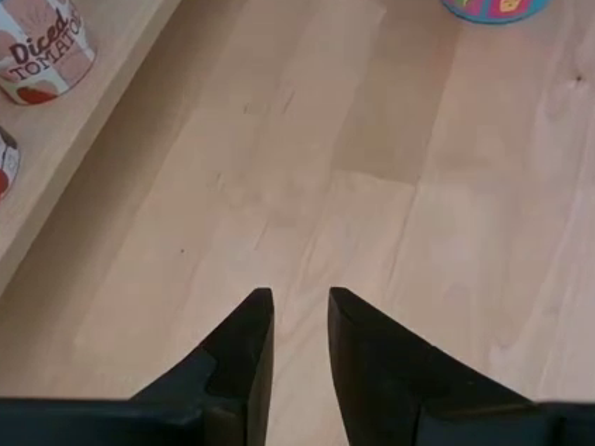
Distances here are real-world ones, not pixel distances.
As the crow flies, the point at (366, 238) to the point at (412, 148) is 58 millimeters.
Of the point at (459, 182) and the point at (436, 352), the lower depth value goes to the point at (436, 352).
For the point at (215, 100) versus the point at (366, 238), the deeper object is the point at (215, 100).
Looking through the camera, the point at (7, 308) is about 234 millimeters away.
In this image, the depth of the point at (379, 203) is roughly 240 millimeters.
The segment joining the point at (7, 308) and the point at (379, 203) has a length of 208 millimeters.
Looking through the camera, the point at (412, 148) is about 251 millimeters away.
